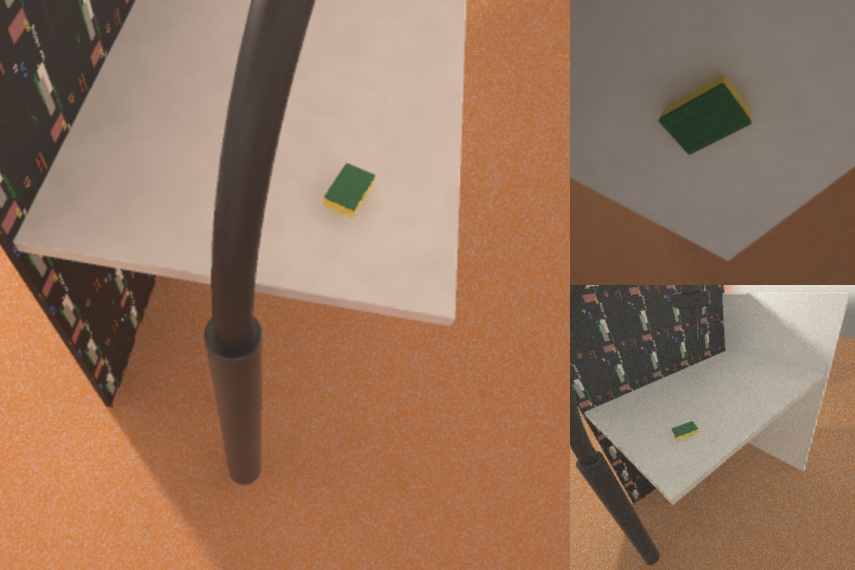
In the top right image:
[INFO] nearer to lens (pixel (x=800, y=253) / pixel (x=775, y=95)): Pixel (x=775, y=95).
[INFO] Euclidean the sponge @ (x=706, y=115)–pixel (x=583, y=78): 151 mm.
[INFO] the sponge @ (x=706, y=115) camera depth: 427 mm.
